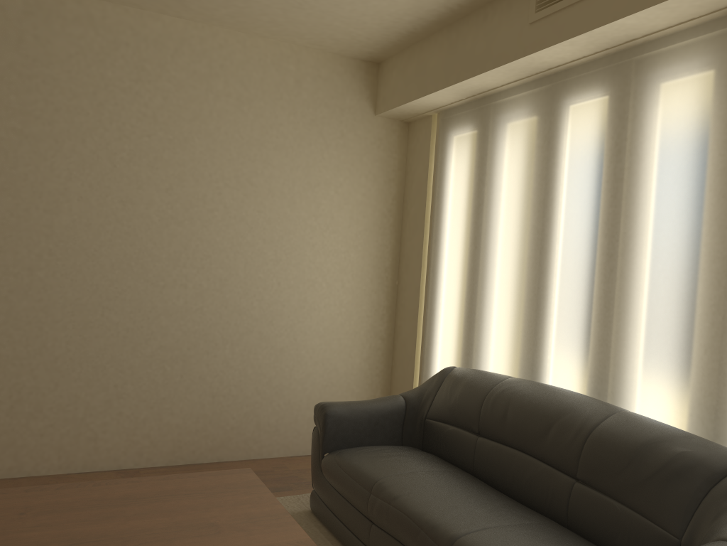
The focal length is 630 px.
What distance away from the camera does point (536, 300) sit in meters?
3.53

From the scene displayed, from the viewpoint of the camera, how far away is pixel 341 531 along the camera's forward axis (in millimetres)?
3246

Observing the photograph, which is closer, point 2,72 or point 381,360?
point 2,72

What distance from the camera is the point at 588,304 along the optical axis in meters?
3.19

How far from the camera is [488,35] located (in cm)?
360

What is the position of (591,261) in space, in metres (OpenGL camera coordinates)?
(1.15, 0.06, -3.18)

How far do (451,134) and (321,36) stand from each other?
1.12 metres

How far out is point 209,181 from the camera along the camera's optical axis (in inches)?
170

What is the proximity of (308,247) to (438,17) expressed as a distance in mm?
1813

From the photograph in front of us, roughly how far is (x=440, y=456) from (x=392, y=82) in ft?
8.77

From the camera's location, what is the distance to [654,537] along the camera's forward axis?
7.42 feet

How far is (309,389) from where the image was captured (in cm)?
471

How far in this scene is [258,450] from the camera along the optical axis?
179 inches

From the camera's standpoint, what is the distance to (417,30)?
4.10m

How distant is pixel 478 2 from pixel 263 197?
1.92 m

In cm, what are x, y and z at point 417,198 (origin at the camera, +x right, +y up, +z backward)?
(41, 57, -480)

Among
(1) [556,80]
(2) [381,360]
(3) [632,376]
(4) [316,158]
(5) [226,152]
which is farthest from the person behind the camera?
(2) [381,360]

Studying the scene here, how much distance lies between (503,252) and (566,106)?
0.91 meters

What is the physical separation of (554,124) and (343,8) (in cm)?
146

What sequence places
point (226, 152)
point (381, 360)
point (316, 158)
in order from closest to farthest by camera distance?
1. point (226, 152)
2. point (316, 158)
3. point (381, 360)

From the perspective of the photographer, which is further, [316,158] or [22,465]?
[316,158]

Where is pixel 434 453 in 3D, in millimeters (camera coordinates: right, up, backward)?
(400, -1019, -3565)

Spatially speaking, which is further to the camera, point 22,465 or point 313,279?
point 313,279
